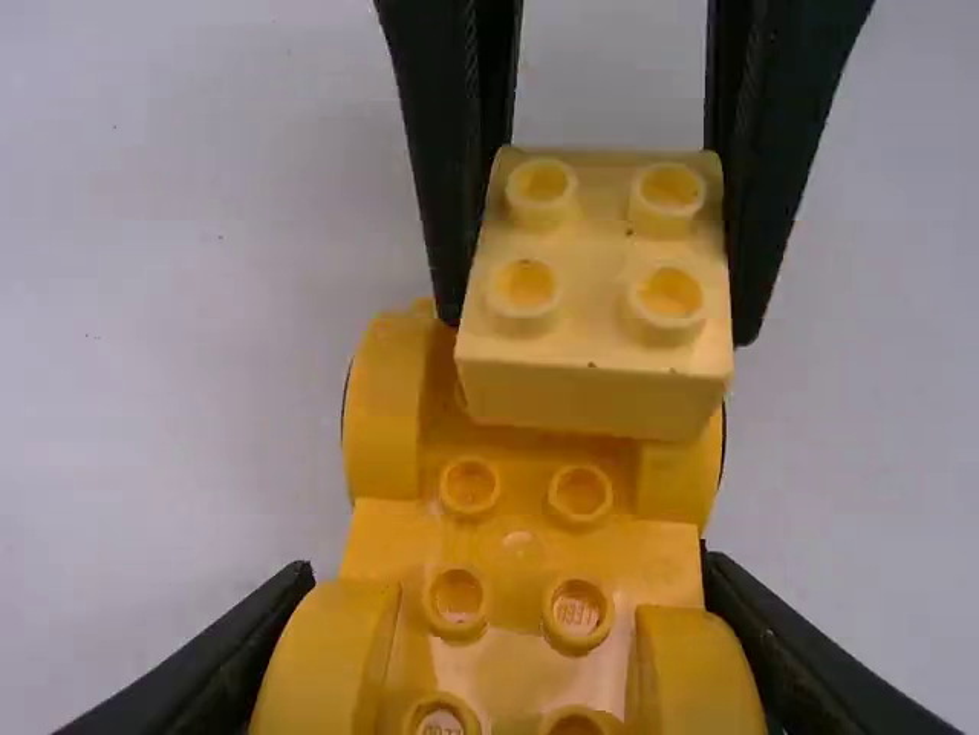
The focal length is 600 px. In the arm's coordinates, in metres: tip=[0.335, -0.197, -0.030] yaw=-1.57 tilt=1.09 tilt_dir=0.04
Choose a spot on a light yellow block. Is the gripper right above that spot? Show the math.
Light yellow block: at (597, 325)
Where the gripper would land: (505, 590)
Gap right in the image ≈ 0.015 m
Gap up in the image ≈ 0.018 m
Image right, in the arm's axes = (cos(yaw), sin(yaw)) = (cos(-1.57), sin(-1.57)) = (0.001, -1.000)
Image up, in the arm's axes = (-sin(yaw), cos(yaw)) = (1.000, 0.001)
Move = gap right × image right + gap up × image up = 0.015 × (0.001, -1.000) + 0.018 × (1.000, 0.001) = (0.018, -0.015) m
New position = tip + move = (0.335, -0.197) + (0.018, -0.015) = (0.353, -0.212) m
Distance to move = √(0.018² + (-0.015)²) = 0.023 m
Lined up (within 0.02 m)? 0.023 ≥ 0.02, so no
